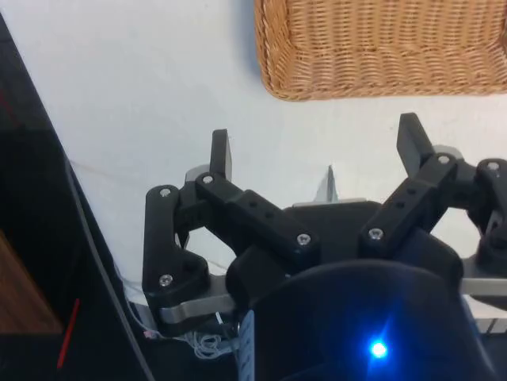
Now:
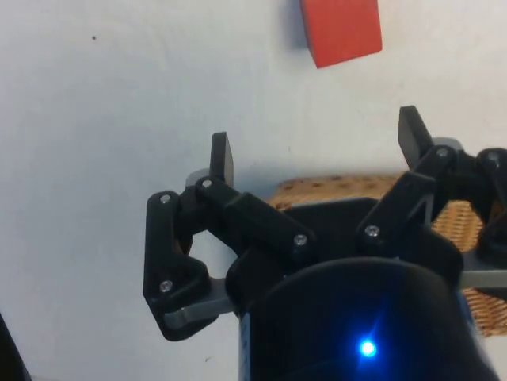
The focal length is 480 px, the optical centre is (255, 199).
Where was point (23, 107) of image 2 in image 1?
out of view
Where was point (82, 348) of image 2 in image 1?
[112, 128]
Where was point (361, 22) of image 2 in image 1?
out of view
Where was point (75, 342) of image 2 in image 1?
[105, 120]
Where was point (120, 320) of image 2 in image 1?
[144, 96]
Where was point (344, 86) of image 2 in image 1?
out of view
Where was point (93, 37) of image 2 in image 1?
out of view
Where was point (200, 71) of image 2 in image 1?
out of view
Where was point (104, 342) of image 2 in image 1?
[132, 121]
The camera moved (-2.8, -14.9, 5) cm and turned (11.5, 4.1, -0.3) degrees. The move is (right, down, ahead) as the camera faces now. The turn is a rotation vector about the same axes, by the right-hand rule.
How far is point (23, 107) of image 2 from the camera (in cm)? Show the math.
In image 1: out of view, so can't triangulate
Estimated depth ~ 41.9 cm
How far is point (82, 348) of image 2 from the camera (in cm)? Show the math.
In image 1: (112, 128)
Lens distortion: small
With the camera's turn undone = (112, 128) rotated by (-11.5, -4.1, 0.3) degrees = (75, 224)
Parallax in y = 224 - 348 = -124 px
Pixels from centre = 224 - 199 = 25 px
Depth = (focal length * move down - pixels from centre * move ahead) / parallax = (480 * (-14.9) - 25 * 5) / (-124) = (-7152 - 125) / (-124) = -7277 / (-124) = 58.7 cm
